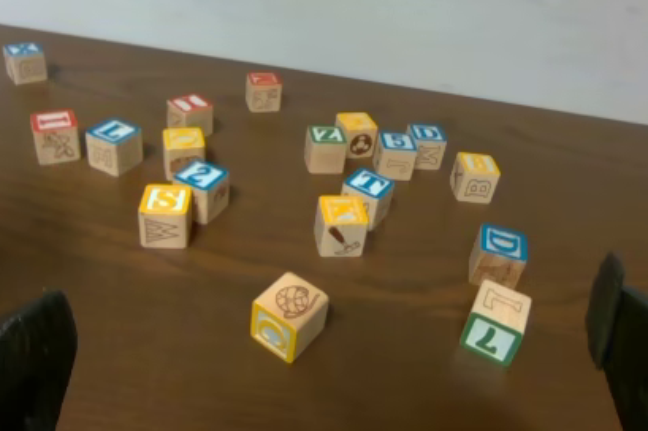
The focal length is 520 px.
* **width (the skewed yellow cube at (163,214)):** 3 centimeters.
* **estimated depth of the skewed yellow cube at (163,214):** 32 centimeters.
